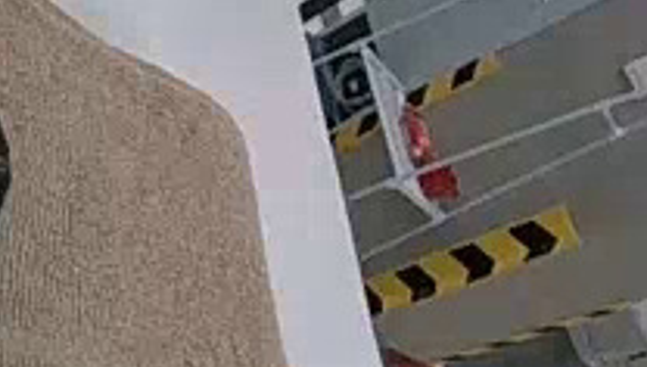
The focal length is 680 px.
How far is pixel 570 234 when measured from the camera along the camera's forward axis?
6.672 ft

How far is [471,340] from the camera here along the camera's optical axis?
264.4 centimetres

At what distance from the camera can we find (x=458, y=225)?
215.6 cm

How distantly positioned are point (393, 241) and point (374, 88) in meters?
0.498

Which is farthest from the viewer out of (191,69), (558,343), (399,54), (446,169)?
(558,343)

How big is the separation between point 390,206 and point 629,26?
901 millimetres

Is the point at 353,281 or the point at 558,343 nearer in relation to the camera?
the point at 353,281

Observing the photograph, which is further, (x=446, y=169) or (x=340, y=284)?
(x=446, y=169)

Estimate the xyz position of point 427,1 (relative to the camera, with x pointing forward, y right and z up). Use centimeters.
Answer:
(259.3, 38.1, 68.7)

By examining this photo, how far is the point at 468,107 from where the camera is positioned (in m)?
2.332

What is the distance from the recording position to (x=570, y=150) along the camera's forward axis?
207.0 centimetres

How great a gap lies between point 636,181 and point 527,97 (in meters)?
0.434

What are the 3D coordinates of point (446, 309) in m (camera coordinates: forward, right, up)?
(2.344, 0.398, -0.419)

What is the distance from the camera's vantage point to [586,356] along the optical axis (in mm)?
6376

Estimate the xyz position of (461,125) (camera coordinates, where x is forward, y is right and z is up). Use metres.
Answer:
(2.321, 0.449, 0.193)

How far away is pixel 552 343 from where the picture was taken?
5.524 metres

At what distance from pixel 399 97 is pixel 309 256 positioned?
1878 millimetres

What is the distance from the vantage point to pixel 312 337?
1.259ft

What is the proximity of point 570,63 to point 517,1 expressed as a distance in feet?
1.060

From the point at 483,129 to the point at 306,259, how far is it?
193.3 cm

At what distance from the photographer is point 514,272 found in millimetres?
2182

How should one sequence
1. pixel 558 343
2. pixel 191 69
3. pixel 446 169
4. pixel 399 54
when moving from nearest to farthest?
pixel 191 69 < pixel 446 169 < pixel 399 54 < pixel 558 343
